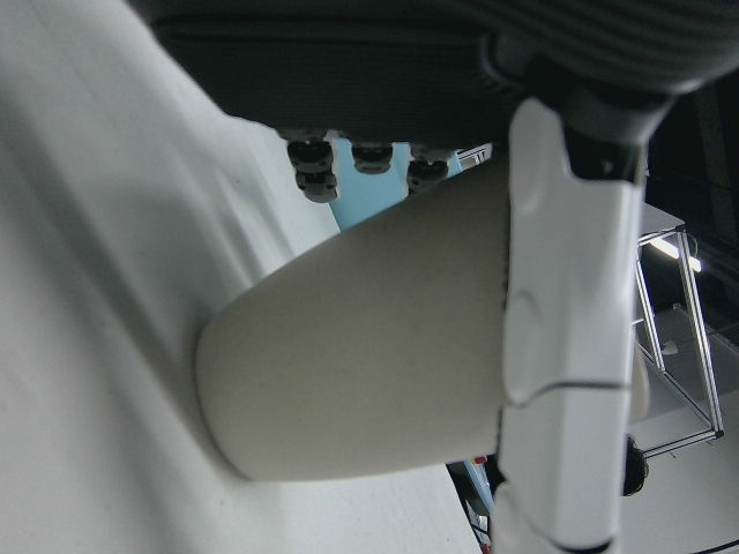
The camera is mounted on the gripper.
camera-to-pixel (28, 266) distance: 10cm.
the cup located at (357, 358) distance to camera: 12cm.
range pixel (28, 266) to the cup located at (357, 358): 7cm.
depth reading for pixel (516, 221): 8cm.
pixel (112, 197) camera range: 14cm.
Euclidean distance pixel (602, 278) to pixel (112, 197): 12cm.
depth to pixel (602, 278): 7cm.
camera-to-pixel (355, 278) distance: 12cm.
